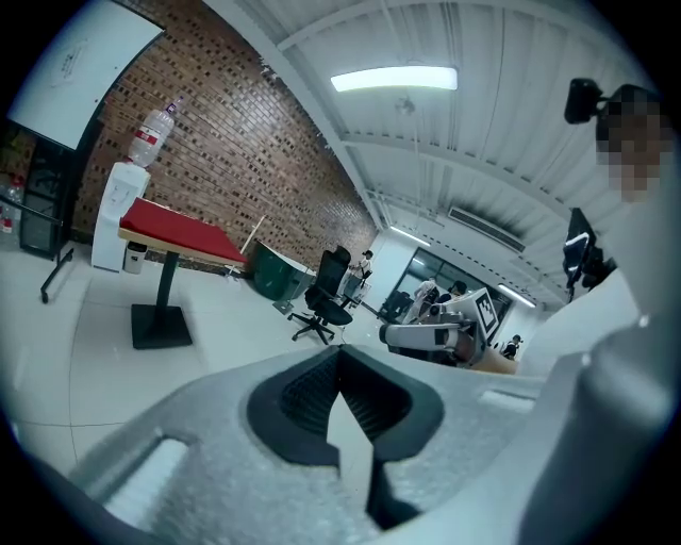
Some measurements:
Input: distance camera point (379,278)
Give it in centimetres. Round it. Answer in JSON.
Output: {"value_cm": 486}
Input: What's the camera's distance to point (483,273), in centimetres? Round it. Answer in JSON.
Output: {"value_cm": 380}
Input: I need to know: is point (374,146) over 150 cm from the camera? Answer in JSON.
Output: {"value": true}
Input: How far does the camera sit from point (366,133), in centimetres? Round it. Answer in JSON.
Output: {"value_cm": 209}
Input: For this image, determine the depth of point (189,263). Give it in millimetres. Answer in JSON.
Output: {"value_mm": 1479}
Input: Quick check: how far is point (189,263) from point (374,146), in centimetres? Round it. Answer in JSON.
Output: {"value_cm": 295}
